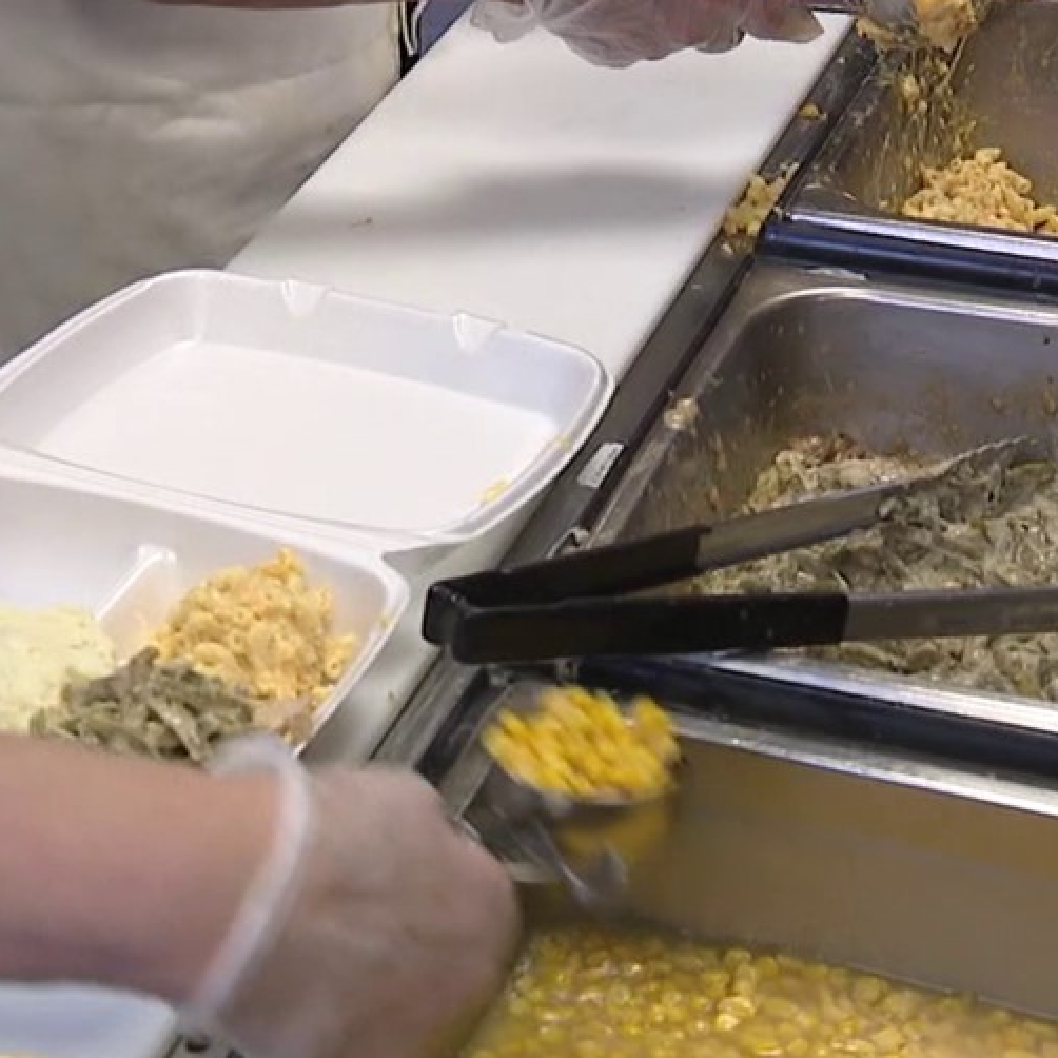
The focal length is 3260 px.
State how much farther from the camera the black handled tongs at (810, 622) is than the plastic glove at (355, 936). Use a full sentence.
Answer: From the camera, the black handled tongs at (810, 622) are more distant than the plastic glove at (355, 936) by 22.0 cm.
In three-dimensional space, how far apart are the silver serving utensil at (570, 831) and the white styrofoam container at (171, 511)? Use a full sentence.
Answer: A string stretched from the silver serving utensil at (570, 831) to the white styrofoam container at (171, 511) would measure 18.7 cm.
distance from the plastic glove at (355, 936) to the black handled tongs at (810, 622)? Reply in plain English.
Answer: Straight-line distance, the plastic glove at (355, 936) to the black handled tongs at (810, 622): 28.9 cm.
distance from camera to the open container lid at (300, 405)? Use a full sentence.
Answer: The open container lid at (300, 405) is at a depth of 128.0 cm.
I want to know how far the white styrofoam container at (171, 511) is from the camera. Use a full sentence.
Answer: From the lens, the white styrofoam container at (171, 511) is about 116.5 cm away.
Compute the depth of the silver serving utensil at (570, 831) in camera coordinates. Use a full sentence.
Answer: From the viewpoint of this photo, the silver serving utensil at (570, 831) is 109.5 cm away.
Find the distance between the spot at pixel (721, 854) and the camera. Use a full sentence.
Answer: The range from the camera to the spot at pixel (721, 854) is 114.5 cm.
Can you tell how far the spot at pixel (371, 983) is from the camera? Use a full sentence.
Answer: The spot at pixel (371, 983) appears at a camera distance of 90.5 cm.
